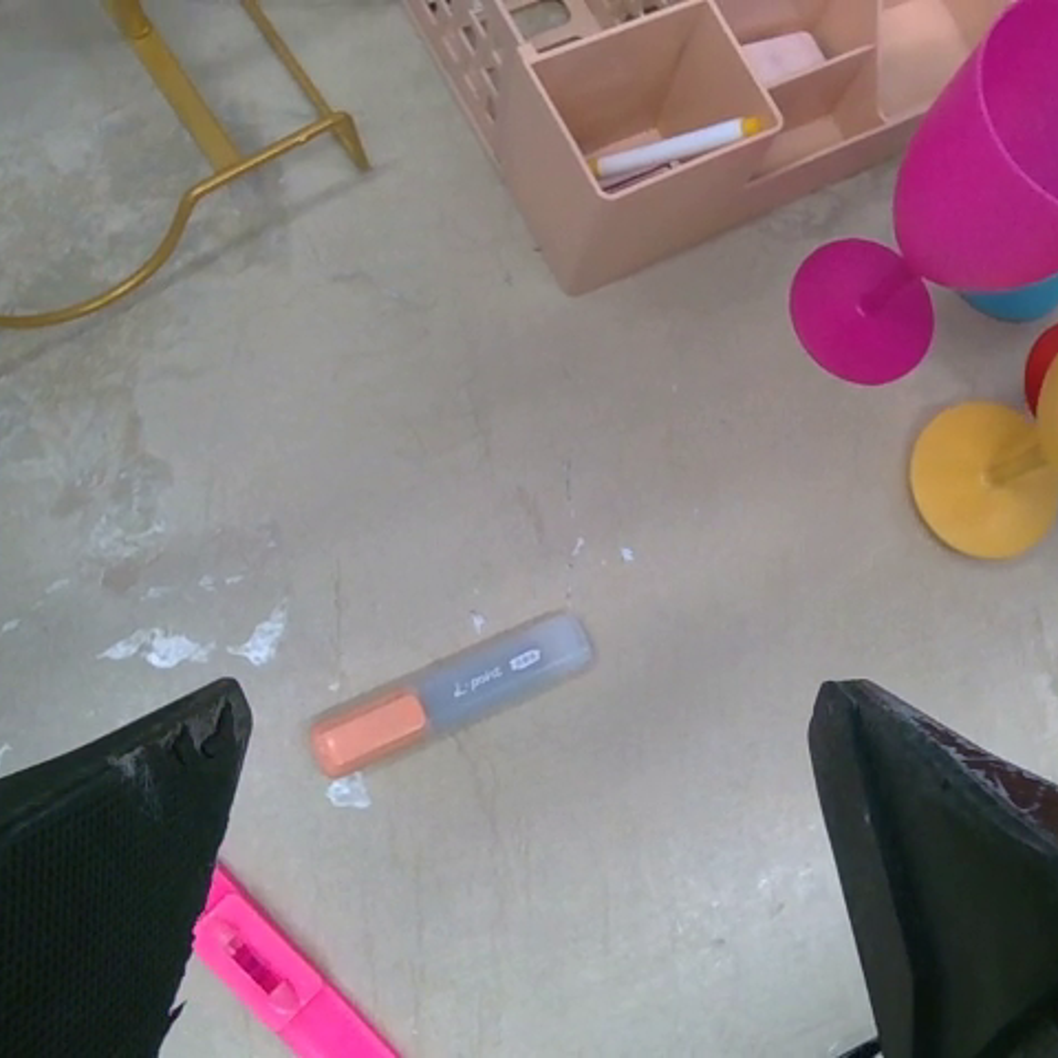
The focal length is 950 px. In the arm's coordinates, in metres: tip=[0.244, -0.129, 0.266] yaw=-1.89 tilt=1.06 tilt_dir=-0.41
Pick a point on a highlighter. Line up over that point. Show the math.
Highlighter: pixel (452, 693)
Where the gripper would land: (475, 731)
Error right in the image: about -0.010 m
Error up in the image: about 0.015 m
Image right, in the arm's axes = (cos(yaw), sin(yaw)) = (cos(-1.89), sin(-1.89)) = (-0.314, -0.949)
Image up, in the arm's axes = (-sin(yaw), cos(yaw)) = (0.949, -0.314)
Move = error right * image right + error up * image up = -0.010 * (-0.314, -0.949) + 0.015 * (0.949, -0.314) = (0.017, 0.005) m
New position = tip + move = (0.244, -0.129) + (0.017, 0.005) = (0.261, -0.124) m
Distance to move = sqrt(0.017^2 + 0.005^2) = 0.018 m
Lined up before the move (within 0.02 m)? 0.018 < 0.02, so yes
